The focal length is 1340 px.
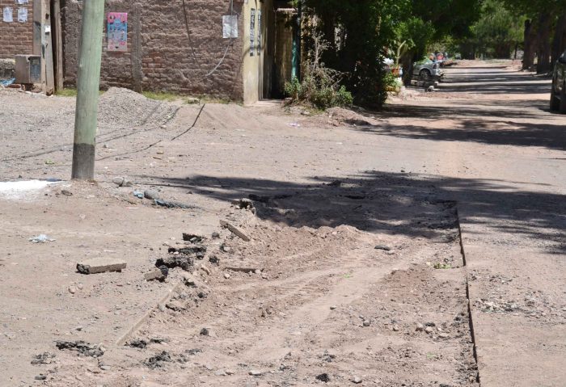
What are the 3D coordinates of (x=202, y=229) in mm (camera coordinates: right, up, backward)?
(-696, -315, -11599)

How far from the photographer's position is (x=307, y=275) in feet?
33.6

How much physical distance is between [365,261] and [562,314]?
2.76 m

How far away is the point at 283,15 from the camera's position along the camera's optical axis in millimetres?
37705

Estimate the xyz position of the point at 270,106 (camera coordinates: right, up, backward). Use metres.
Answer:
(-0.30, 2.11, -32.30)

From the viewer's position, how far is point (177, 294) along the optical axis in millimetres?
8849

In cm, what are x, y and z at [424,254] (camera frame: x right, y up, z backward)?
(120, -52, -1138)

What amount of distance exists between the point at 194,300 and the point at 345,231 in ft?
11.8

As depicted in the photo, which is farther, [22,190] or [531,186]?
[531,186]

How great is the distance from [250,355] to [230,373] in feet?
1.78

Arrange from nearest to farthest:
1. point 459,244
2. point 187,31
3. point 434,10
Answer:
point 459,244 < point 187,31 < point 434,10

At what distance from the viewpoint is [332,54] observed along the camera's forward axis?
34490 mm

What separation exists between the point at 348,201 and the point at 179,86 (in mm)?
17183

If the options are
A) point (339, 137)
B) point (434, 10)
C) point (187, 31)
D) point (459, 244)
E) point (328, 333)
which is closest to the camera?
point (328, 333)

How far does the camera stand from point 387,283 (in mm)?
9910

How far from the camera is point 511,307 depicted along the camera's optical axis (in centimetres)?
867

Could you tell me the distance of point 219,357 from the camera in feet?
24.1

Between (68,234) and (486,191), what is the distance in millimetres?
6787

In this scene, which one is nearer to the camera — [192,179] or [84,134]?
[84,134]

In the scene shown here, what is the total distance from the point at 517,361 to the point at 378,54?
2849cm

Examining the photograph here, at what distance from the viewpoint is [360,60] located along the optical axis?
35118 millimetres

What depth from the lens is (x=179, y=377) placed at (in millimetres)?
6726

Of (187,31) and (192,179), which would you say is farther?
(187,31)
